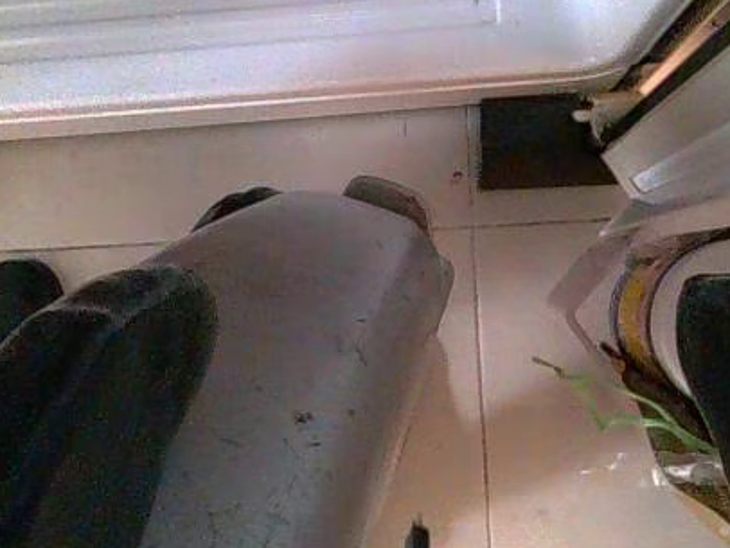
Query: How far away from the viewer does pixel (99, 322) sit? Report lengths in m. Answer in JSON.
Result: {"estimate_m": 0.076}
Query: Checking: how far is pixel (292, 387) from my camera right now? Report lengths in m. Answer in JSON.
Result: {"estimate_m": 0.121}
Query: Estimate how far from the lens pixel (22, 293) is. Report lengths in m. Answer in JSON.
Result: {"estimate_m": 0.533}
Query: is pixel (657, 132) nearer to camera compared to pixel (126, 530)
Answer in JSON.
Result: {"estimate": false}
